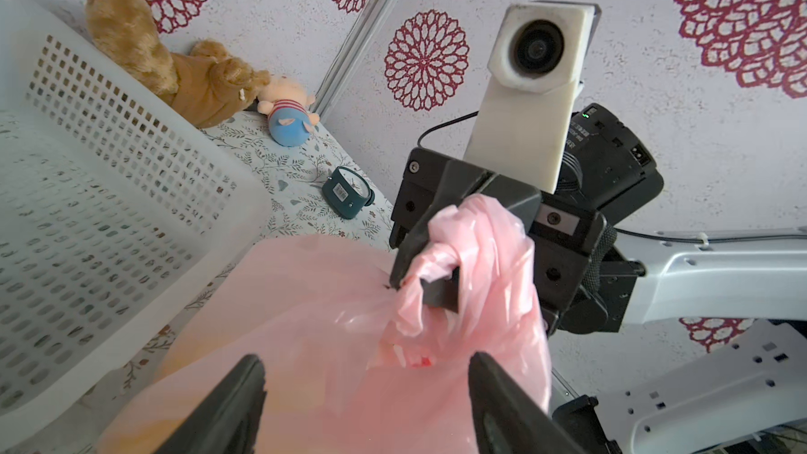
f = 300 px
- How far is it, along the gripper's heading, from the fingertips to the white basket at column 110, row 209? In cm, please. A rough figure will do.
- 22cm
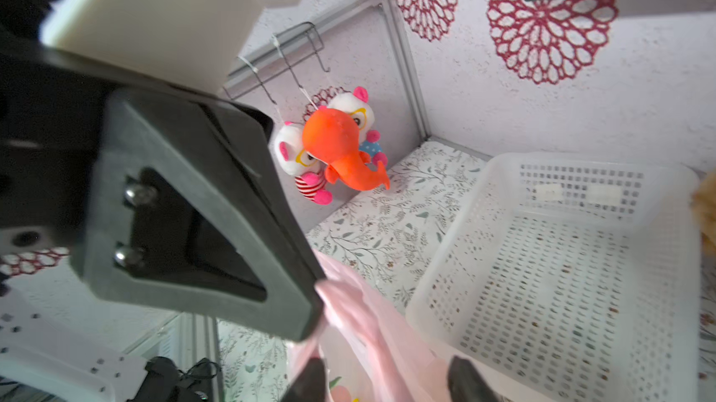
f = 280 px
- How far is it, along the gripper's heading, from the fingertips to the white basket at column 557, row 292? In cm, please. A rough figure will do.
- 27cm
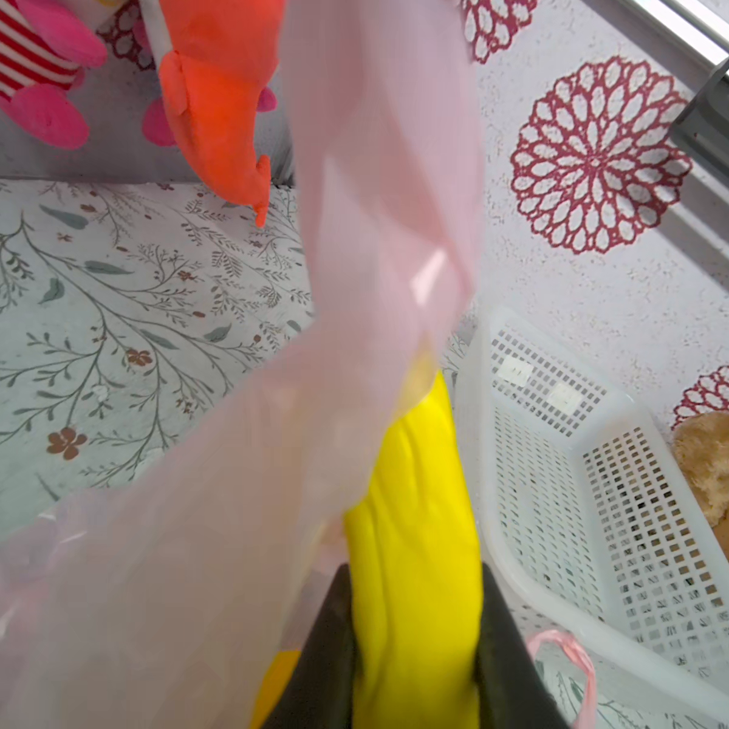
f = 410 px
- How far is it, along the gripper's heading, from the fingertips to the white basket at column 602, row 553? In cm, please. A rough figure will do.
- 24cm
